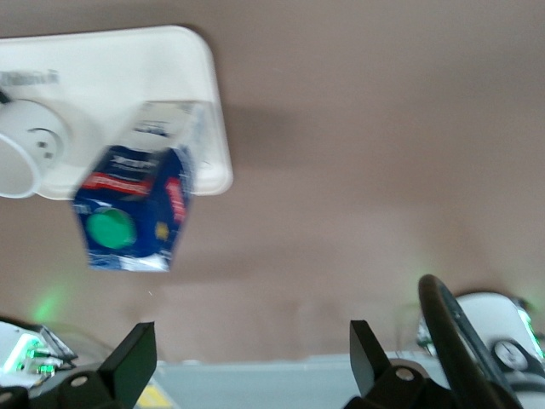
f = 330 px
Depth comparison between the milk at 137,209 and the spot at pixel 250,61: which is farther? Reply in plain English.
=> The farther one is the spot at pixel 250,61.
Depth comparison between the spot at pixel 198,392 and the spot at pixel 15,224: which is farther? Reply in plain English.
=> The farther one is the spot at pixel 198,392.
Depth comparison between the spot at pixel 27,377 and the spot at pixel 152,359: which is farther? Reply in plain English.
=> The farther one is the spot at pixel 27,377.
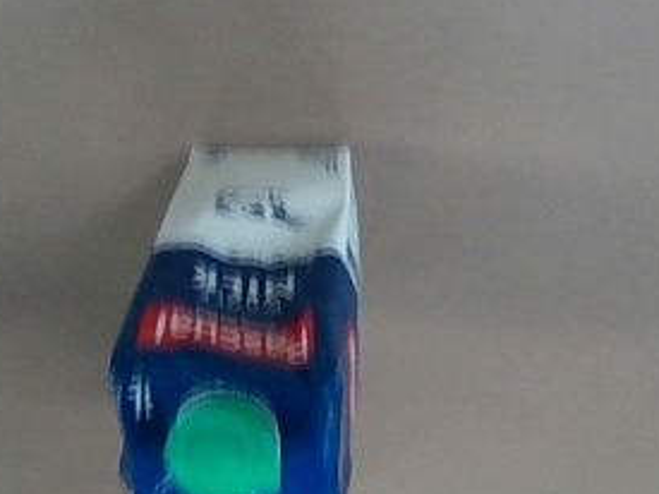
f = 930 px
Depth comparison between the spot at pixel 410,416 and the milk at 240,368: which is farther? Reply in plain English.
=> The farther one is the spot at pixel 410,416.
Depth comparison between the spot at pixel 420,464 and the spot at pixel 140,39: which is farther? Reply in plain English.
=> The farther one is the spot at pixel 420,464.
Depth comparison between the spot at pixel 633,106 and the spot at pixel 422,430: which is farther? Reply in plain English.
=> The farther one is the spot at pixel 422,430.
